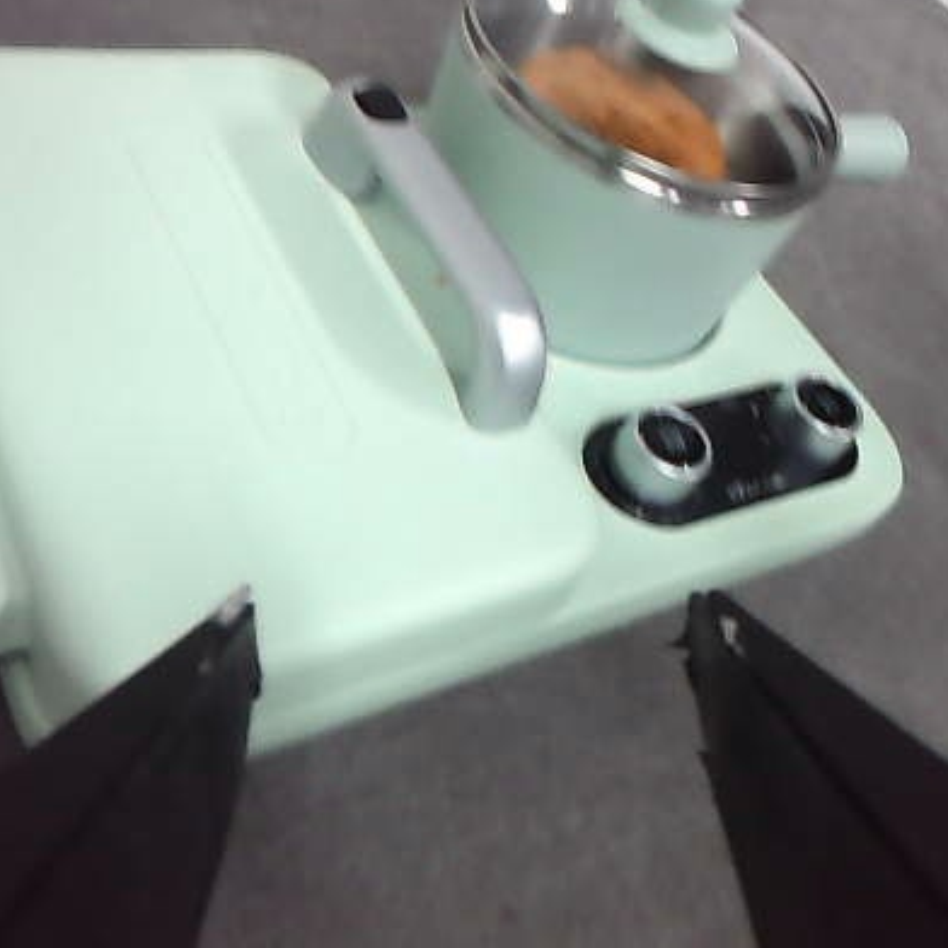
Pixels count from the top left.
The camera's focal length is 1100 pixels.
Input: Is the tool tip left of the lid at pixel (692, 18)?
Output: yes
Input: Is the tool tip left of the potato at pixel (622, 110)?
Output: yes
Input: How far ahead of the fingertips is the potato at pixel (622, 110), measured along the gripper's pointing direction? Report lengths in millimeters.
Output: About 314 millimeters, forward only.
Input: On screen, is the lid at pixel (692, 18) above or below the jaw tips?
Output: In the shot, the lid at pixel (692, 18) is above the jaw tips.
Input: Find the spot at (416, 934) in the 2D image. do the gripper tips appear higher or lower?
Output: The gripper tips are higher in the 2D image.
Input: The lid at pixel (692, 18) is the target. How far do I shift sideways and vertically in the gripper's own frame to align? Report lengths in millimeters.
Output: It's 76 millimeters right and 51 millimeters up.
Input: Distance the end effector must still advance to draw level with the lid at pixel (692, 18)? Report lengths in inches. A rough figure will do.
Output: 12 inches.
